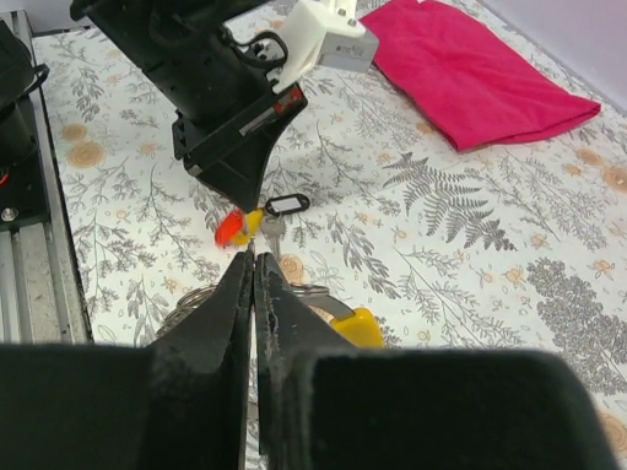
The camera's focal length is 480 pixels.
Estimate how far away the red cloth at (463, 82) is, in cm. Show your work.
Real span ~ 29.4 cm
Edges: (367, 16), (544, 138)
Span in the image = sqrt((544 - 367)**2 + (138 - 16)**2) = 215 px
Depth = focal length * real span / span in the image = 480 * 29.4 / 215 = 65.6 cm
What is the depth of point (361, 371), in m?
0.033
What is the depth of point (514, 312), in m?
0.431
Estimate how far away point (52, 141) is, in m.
0.541
